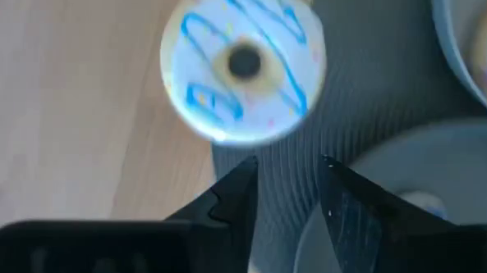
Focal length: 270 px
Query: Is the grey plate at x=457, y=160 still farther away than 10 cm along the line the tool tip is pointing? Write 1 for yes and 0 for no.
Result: 0
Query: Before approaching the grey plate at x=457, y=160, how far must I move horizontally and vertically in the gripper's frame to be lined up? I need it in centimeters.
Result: 11.7 right and 2.3 down
